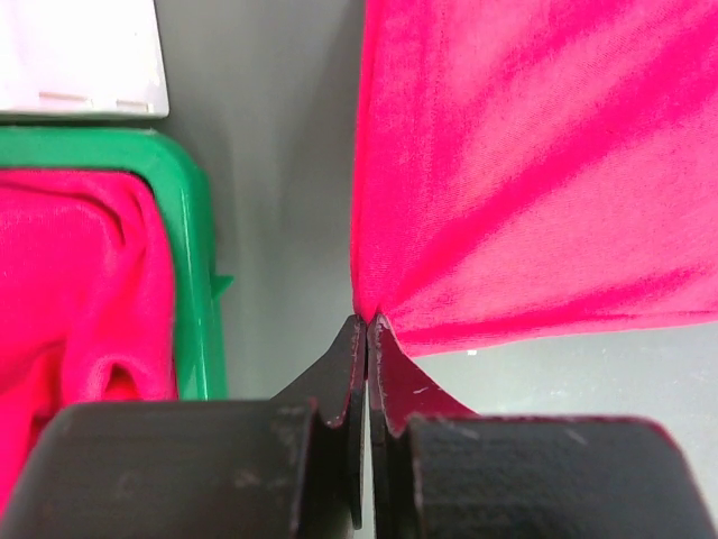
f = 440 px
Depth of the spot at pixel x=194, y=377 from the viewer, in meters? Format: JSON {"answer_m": 0.155}
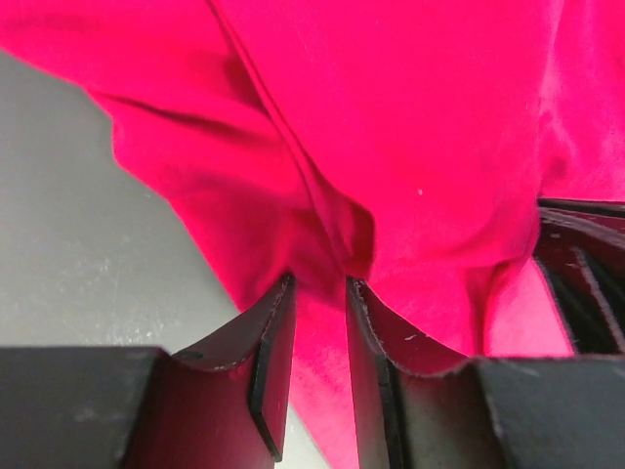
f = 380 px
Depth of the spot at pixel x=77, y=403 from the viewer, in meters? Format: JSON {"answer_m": 0.032}
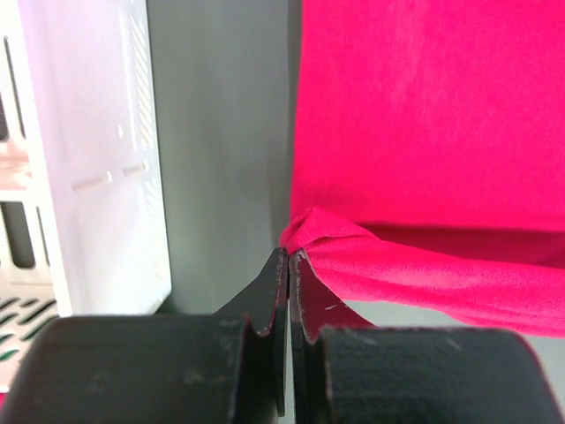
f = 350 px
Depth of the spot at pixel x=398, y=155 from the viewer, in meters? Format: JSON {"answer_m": 0.184}
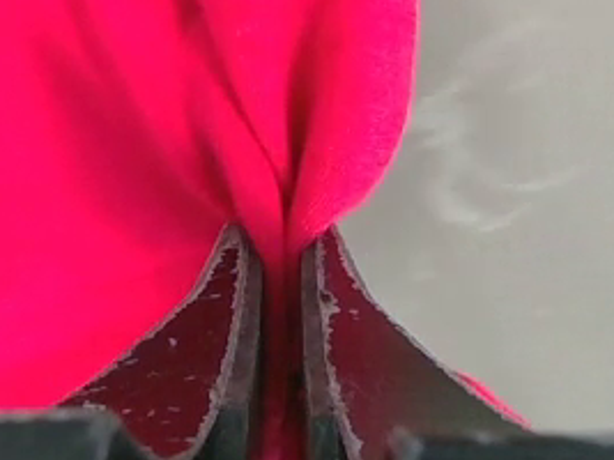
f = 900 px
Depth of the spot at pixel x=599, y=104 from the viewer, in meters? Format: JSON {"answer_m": 0.240}
